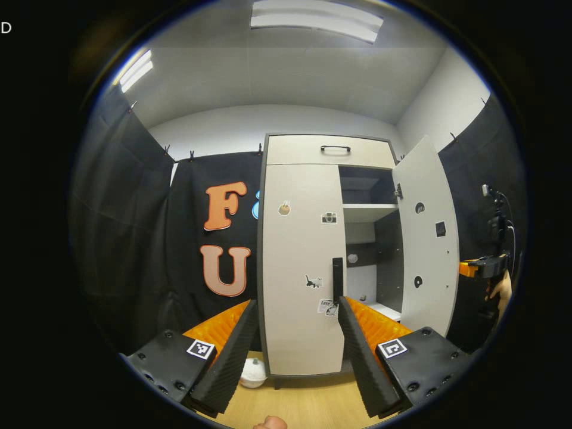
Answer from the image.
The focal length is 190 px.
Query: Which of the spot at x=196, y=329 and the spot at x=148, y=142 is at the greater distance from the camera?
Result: spot at x=148, y=142
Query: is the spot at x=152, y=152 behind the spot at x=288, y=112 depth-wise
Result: no
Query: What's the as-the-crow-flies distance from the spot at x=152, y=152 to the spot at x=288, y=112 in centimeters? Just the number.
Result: 190
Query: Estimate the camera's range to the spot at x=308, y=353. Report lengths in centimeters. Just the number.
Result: 46
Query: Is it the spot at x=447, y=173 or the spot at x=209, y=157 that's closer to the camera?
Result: spot at x=447, y=173
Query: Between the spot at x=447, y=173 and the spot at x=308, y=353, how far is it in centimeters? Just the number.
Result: 107
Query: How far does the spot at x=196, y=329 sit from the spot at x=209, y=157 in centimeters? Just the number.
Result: 150
